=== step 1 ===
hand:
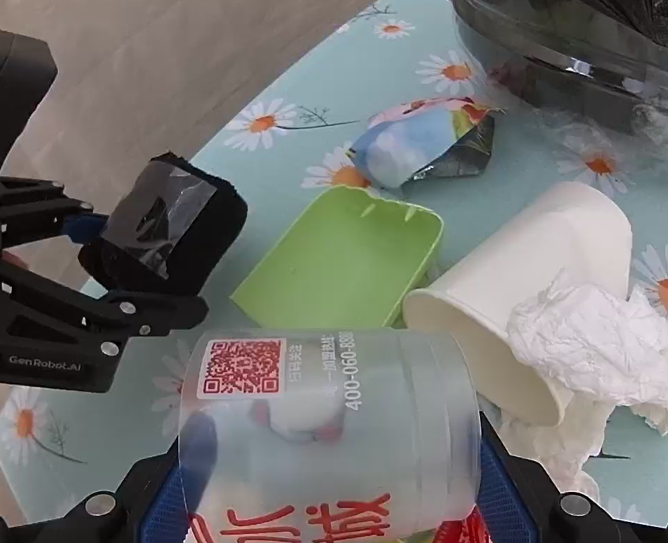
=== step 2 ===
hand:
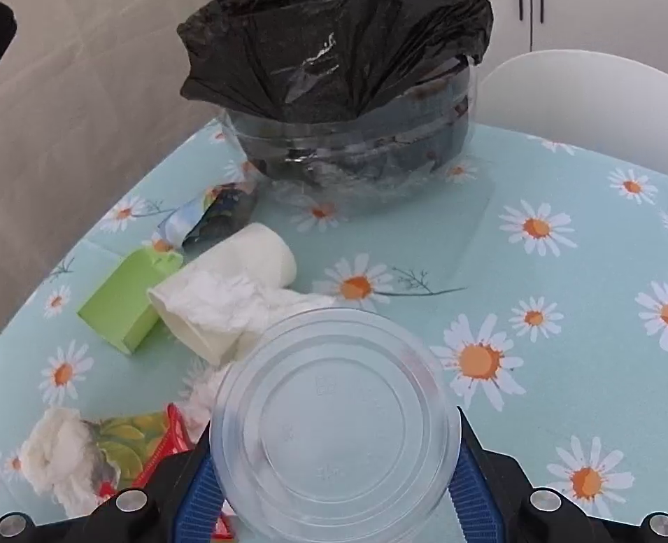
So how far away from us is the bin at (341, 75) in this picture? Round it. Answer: In camera coordinates, the bin at (341, 75) has a depth of 25cm.
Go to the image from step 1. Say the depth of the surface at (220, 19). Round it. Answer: Looking through the camera, the surface at (220, 19) is about 50cm away.
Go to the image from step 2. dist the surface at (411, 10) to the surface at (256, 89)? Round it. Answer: As the crow flies, the surface at (411, 10) to the surface at (256, 89) is 11cm.
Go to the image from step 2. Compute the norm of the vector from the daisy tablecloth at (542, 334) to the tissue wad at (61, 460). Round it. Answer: The real-world distance between the daisy tablecloth at (542, 334) and the tissue wad at (61, 460) is approximately 33cm.
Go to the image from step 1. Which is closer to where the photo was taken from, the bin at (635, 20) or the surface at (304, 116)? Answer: Between the bin at (635, 20) and the surface at (304, 116), the lens is nearest to the bin at (635, 20).
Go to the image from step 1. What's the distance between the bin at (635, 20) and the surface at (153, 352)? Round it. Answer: The bin at (635, 20) and the surface at (153, 352) sit about 30cm from each other.
